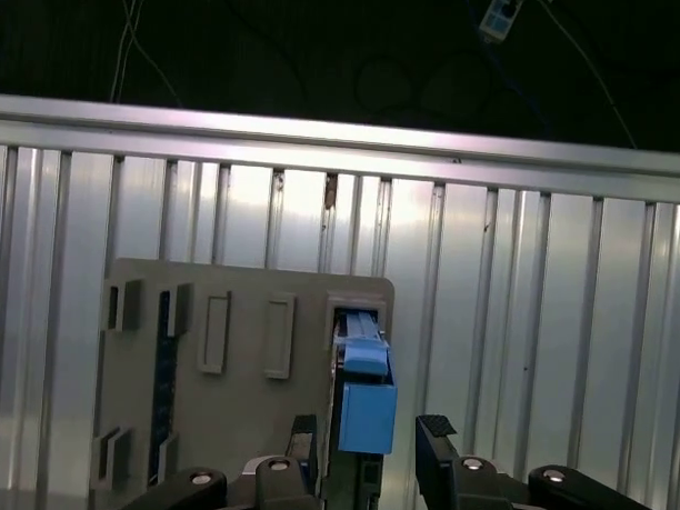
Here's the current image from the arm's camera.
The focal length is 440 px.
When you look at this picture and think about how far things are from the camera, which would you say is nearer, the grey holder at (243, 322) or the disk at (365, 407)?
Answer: the disk
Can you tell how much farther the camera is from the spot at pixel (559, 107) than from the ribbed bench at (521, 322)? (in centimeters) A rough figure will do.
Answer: 83 cm
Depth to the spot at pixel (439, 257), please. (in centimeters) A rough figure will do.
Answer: 33 cm
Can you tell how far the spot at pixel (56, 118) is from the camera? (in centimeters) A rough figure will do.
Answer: 33 cm
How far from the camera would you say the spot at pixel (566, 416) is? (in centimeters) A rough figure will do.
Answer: 33 cm
